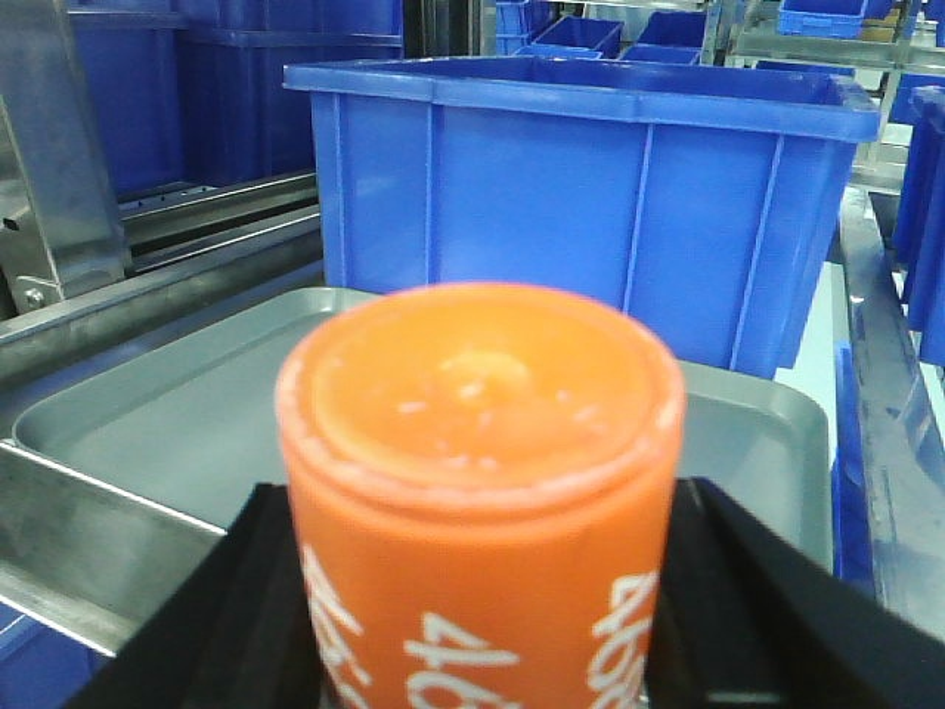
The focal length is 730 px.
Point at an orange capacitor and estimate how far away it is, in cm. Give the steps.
Location: (480, 429)
Edge pixels: (290, 496), (672, 496)
Size in pixels = 672 − 290 = 382 px
True size ≈ 4.2 cm
Distance from the camera = focal length × true size / size in pixels = 730 × 4.2 / 382 = 8.0 cm
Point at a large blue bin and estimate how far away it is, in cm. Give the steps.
Location: (591, 194)
Edge pixels: (312, 123), (833, 234)
Size in pixels = √((833 − 312)² + (234 − 123)²) = 533 px
True size ≈ 33.3 cm
Distance from the camera = focal length × true size / size in pixels = 730 × 33.3 / 533 = 45.6 cm
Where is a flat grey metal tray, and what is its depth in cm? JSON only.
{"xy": [149, 429], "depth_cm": 37.4}
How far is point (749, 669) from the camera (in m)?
0.077
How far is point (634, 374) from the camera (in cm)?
8.6
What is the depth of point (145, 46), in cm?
70.8
